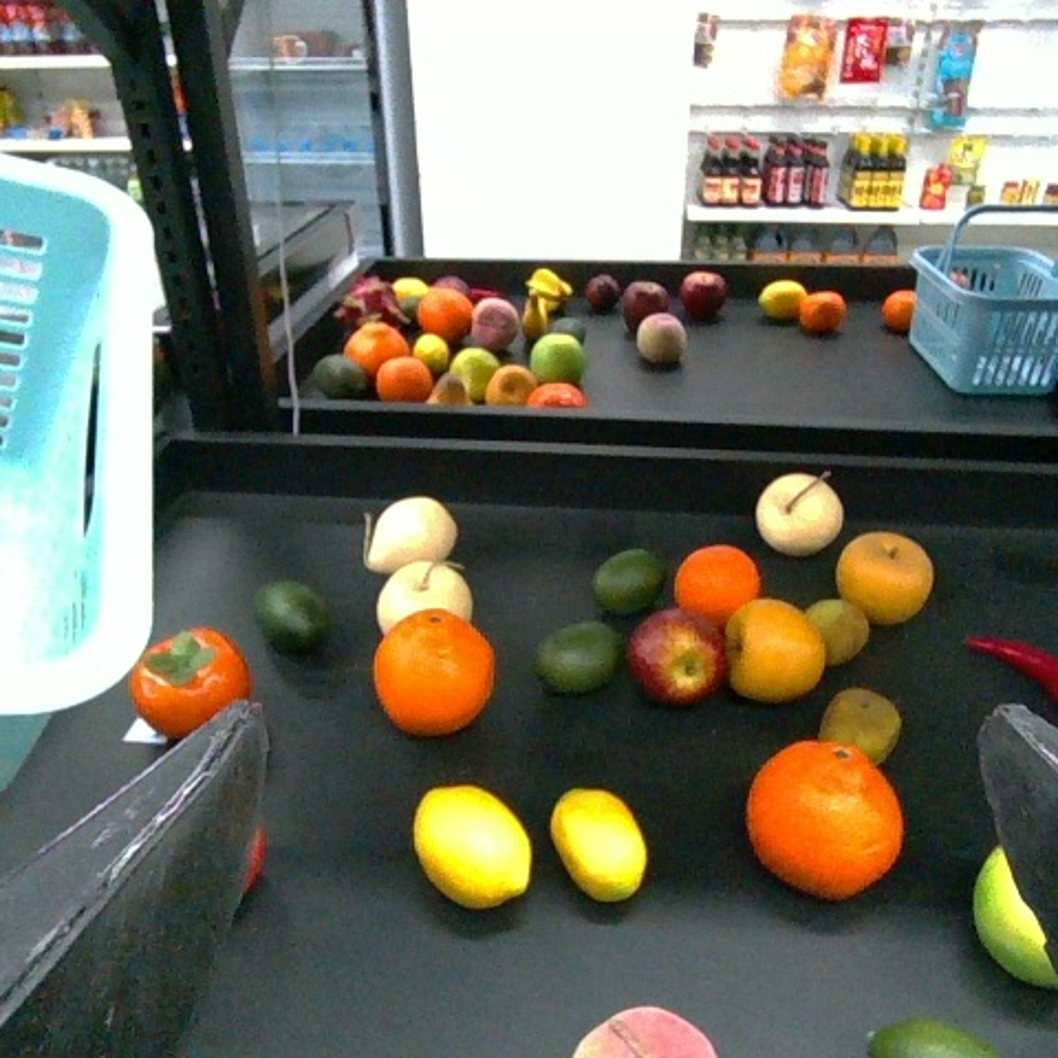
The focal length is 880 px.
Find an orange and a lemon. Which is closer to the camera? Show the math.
Orange: pixel (430, 673), depth ≈ 68.1 cm
Lemon: pixel (600, 843), depth ≈ 57.6 cm
Compare the depths: 57.6 < 68.1
Closer: lemon
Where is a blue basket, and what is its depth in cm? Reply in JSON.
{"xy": [1001, 316], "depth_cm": 142.1}
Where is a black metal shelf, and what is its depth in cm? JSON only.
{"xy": [327, 929], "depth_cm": 57.2}
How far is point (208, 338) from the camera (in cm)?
101.5
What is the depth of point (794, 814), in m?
0.562
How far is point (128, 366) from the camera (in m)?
0.347
